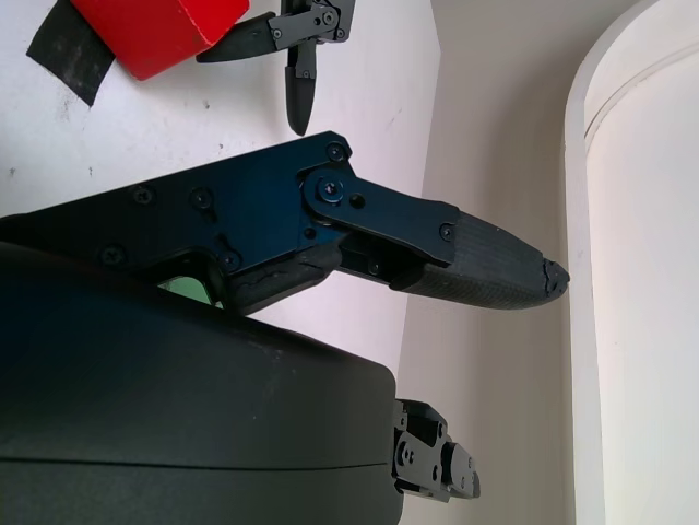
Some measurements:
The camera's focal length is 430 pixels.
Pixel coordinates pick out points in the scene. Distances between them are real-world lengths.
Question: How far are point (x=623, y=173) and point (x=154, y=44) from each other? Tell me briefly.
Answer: approx 813 millimeters

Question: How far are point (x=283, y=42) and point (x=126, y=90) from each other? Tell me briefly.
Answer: approx 92 millimeters

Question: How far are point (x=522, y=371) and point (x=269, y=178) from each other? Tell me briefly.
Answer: approx 688 millimeters

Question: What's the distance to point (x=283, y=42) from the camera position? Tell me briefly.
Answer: The depth is 248 millimeters.

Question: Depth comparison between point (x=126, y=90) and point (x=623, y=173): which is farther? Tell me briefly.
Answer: Point (x=623, y=173) is farther.

